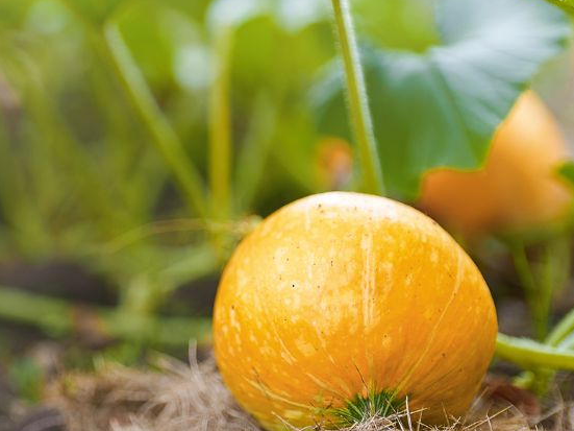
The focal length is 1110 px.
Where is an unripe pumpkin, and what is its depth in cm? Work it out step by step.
Position in the image: (352, 315)
Edges: (211, 317), (494, 315)
Apparent size = √((494 - 211)² + (317 - 315)²) = 283 px
Actual size ≈ 16.4 cm
Distance from the camera = focal length · actual size / apparent size = 1110 · 16.4 / 283 = 64.3 cm
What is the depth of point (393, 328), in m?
0.63
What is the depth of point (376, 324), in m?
0.63
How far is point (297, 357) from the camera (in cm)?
64.3
